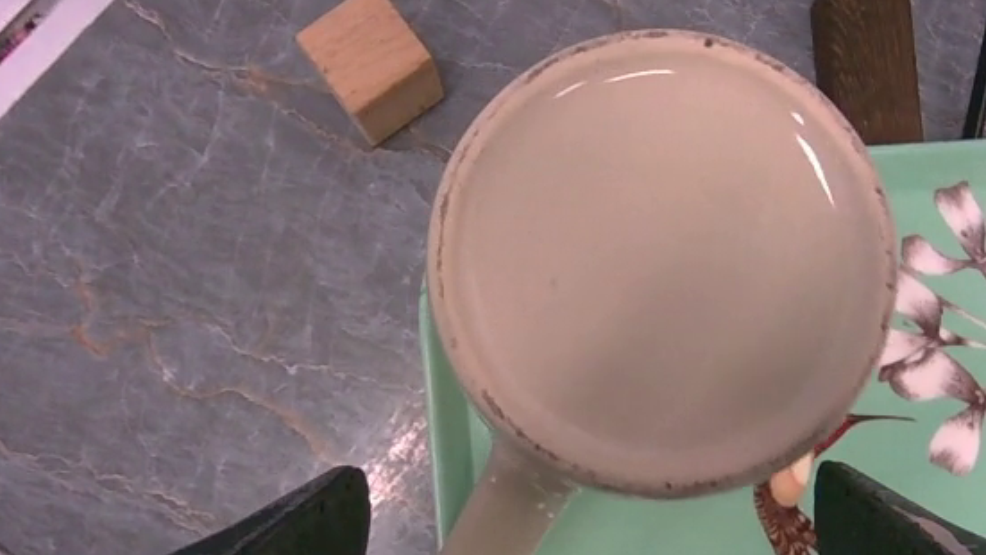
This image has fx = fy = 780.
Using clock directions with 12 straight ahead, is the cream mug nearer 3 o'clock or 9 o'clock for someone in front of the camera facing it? 9 o'clock
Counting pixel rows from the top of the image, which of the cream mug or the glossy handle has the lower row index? The cream mug
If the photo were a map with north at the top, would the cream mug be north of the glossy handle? Yes
